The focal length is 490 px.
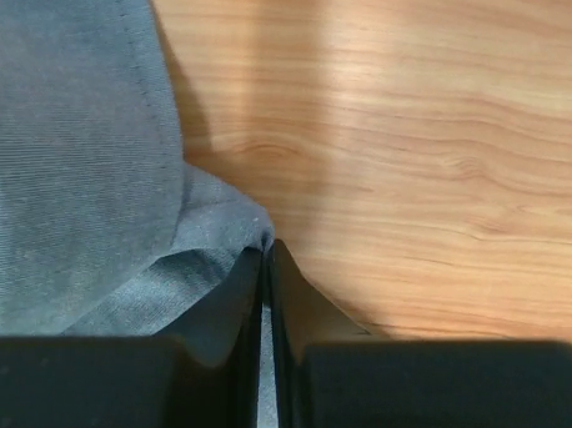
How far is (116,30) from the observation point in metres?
0.109

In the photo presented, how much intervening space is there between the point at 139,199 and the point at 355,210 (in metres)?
0.063

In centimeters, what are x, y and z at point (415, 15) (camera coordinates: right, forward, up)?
(3.1, 11.5, 4.8)

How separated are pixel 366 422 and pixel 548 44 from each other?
0.404 ft

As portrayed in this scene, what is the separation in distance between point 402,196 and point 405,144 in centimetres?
1.7

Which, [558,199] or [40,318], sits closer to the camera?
[40,318]

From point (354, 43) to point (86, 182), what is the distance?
0.072 m

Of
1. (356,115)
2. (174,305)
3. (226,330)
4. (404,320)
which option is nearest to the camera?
(226,330)

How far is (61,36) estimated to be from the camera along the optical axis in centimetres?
10.8

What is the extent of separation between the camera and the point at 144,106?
0.382 feet

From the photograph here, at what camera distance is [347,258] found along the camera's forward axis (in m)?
0.155

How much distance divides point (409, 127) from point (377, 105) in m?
0.011

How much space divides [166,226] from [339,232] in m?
0.052

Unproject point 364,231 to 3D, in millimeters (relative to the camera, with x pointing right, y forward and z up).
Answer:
(24, 149, -5)

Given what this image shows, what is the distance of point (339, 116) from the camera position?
128 mm

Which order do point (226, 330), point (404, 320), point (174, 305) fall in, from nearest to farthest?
point (226, 330) < point (174, 305) < point (404, 320)

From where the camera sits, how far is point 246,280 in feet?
0.355

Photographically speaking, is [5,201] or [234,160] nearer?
[5,201]

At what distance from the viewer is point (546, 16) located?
0.117 m

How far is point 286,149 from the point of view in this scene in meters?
0.132

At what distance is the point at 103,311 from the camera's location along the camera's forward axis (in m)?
0.146

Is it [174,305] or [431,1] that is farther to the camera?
[174,305]

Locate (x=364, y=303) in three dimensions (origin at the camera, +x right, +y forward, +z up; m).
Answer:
(0.026, 0.166, -0.030)
